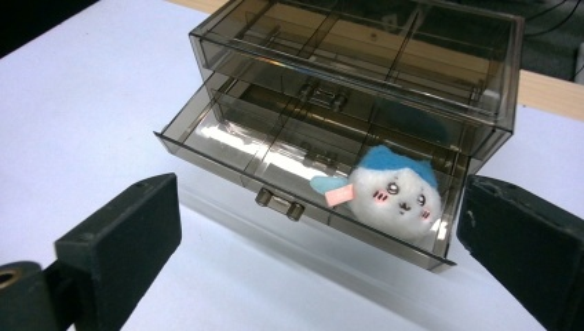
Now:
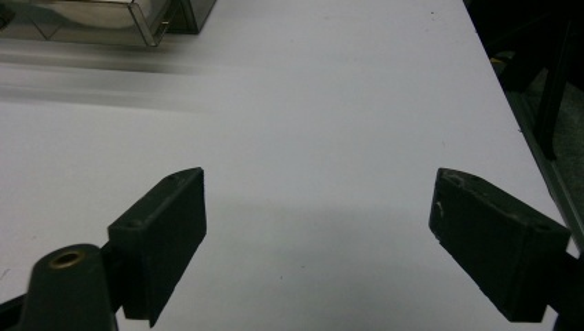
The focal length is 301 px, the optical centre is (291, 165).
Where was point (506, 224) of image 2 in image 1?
on the gripper
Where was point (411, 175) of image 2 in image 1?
out of view
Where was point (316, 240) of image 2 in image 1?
out of view
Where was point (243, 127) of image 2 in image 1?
out of view
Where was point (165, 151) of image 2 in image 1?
out of view
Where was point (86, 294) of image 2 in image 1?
on the gripper
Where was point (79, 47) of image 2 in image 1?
hidden
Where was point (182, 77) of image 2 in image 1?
[432, 276]
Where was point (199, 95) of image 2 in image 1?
[453, 314]
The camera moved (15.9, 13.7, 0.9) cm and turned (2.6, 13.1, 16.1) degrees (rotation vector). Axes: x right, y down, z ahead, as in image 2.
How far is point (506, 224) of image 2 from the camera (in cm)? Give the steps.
Match in image 1: it moves with the camera, so can't triangulate
Estimated depth ≈ 6.8 cm
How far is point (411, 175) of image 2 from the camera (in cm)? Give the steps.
Match in image 1: out of view, so can't triangulate
Estimated depth ≈ 17.7 cm
